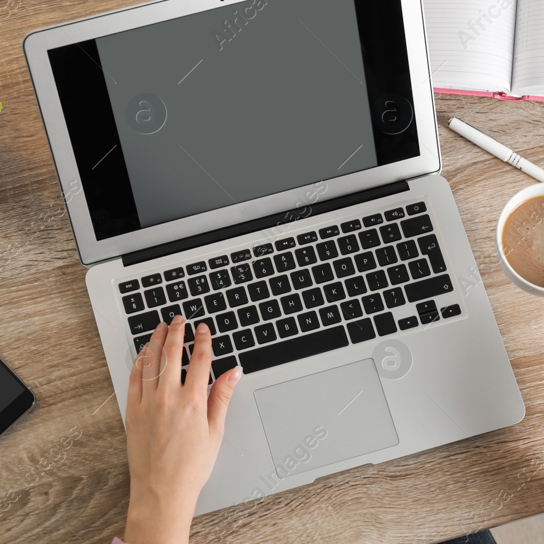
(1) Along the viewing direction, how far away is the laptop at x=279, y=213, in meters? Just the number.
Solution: 0.624
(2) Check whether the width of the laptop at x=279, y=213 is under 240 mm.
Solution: no
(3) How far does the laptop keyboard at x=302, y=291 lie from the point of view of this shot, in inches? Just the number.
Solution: 23.9
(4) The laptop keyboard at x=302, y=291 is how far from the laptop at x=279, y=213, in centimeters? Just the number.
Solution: 7.0
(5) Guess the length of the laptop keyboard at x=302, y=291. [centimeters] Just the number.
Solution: 26.8
